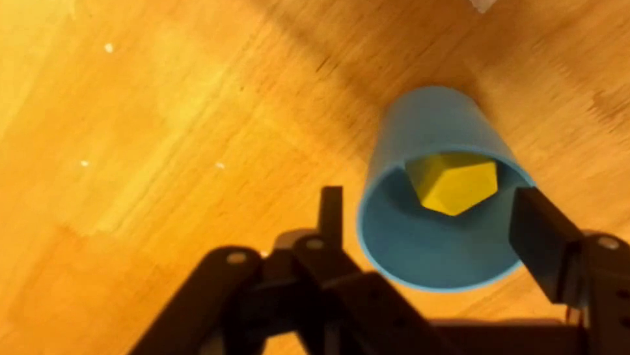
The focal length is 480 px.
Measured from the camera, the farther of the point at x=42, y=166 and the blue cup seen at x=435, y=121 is the point at x=42, y=166.
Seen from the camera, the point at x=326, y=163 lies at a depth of 28.4 cm.
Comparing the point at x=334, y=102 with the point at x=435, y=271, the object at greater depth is the point at x=334, y=102.
